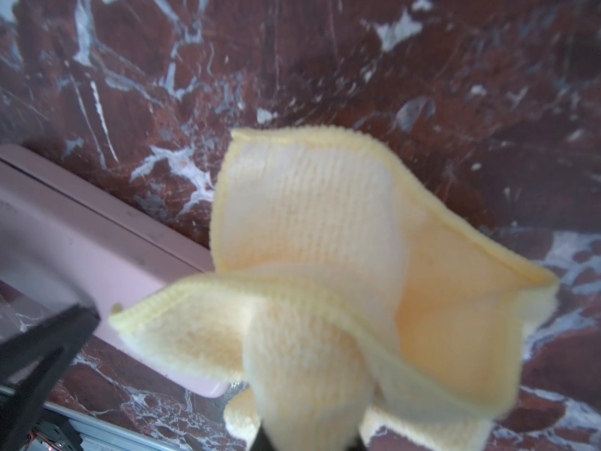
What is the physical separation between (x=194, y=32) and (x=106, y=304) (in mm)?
121

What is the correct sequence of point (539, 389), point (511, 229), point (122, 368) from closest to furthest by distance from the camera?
point (511, 229)
point (539, 389)
point (122, 368)

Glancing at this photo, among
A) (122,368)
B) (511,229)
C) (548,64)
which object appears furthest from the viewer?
(122,368)

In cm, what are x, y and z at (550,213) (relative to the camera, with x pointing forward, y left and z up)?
(8.3, -8.5, 0.4)

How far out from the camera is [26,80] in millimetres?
121

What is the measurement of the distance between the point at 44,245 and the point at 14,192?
2.5 cm

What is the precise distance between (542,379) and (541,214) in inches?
3.07

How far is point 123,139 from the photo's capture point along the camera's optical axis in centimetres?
12.0

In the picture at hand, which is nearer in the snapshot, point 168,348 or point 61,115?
point 168,348

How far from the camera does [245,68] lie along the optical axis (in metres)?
0.092

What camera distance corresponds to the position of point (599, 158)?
2.90 inches

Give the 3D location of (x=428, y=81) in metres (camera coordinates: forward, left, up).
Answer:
(0.078, -0.040, 0.042)

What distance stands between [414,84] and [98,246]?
140 mm

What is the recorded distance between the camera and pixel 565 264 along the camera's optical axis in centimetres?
8.8

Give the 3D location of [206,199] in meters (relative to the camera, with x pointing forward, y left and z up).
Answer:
(0.121, 0.044, 0.012)

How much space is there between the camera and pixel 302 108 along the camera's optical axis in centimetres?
9.2

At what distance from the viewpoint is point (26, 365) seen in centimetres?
11.1

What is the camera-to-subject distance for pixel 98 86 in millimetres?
112

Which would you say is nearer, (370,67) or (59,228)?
(370,67)

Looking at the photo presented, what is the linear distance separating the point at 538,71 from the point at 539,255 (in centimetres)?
5.8

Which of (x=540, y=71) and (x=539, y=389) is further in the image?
(x=539, y=389)

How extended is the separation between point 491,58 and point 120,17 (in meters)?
0.128

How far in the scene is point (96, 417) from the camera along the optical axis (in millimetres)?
291
